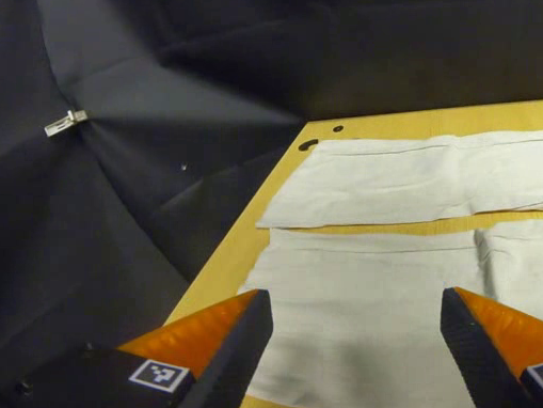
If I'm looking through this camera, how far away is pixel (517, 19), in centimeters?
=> 37.8 cm.
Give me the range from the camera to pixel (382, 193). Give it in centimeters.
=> I'd estimate 47.5 cm.
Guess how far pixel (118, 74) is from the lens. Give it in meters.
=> Somewhere near 0.673 m.
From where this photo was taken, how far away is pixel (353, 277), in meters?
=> Close to 0.377 m.
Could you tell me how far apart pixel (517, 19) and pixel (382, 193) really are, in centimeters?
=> Just about 41.7 cm.
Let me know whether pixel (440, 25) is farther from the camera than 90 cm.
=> No.
